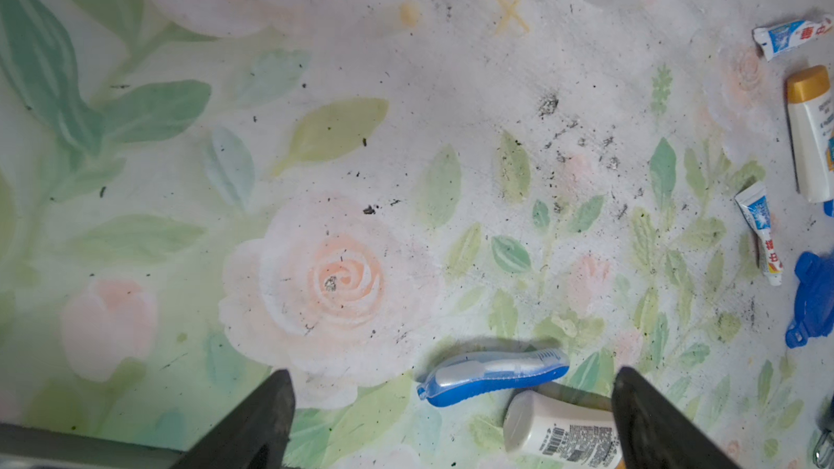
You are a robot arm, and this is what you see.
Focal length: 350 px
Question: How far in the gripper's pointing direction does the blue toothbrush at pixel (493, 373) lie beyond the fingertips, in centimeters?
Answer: 8.7

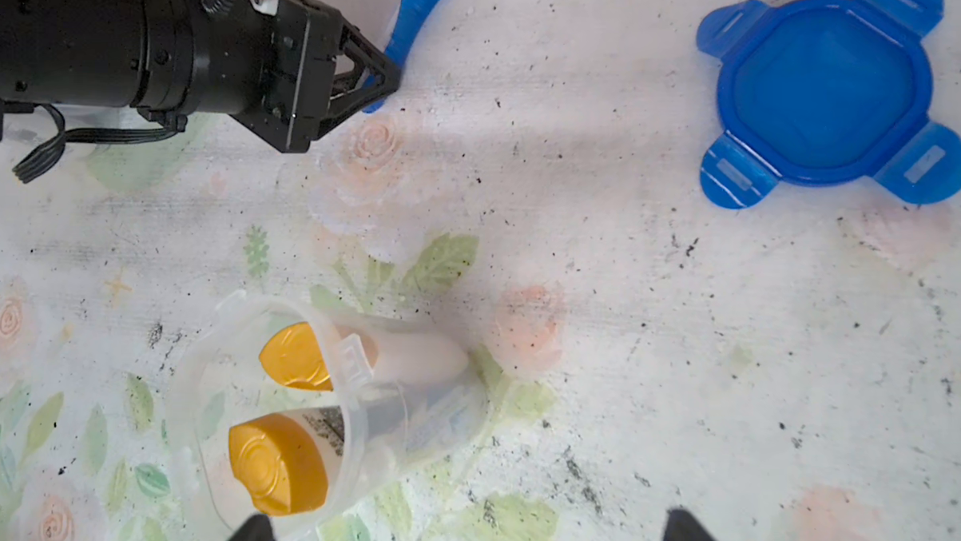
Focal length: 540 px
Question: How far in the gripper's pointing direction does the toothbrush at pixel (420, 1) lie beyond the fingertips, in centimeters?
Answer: 31.8

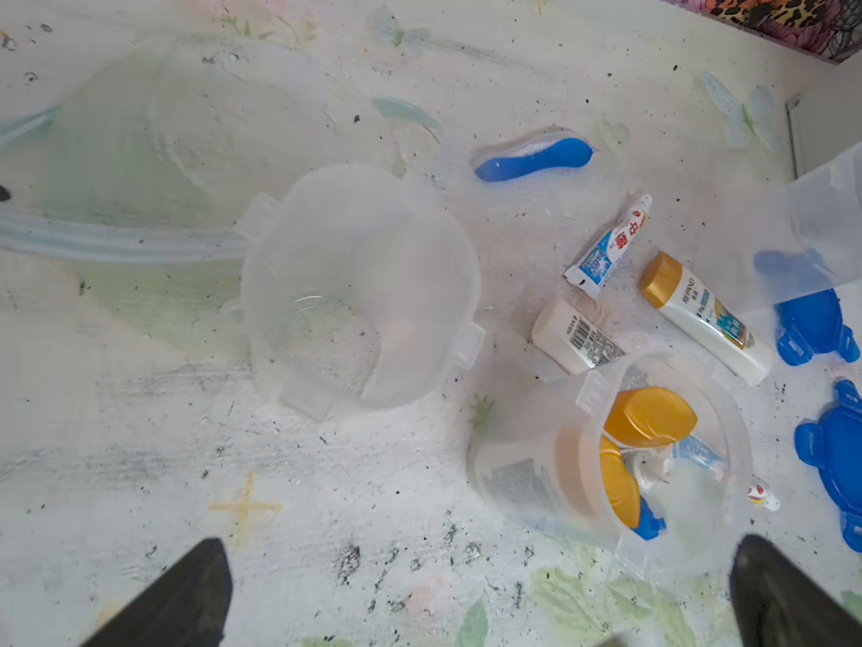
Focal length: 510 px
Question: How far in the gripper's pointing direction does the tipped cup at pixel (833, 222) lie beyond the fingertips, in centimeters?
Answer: 24.2

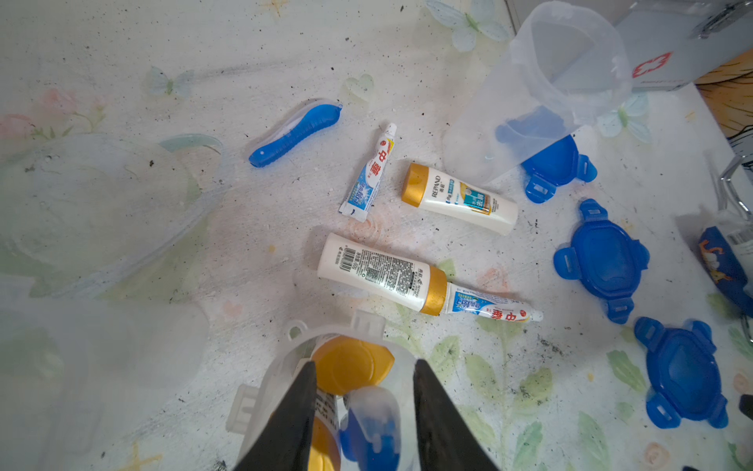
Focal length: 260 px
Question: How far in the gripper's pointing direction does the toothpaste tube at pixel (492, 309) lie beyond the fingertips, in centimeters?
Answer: 12.7

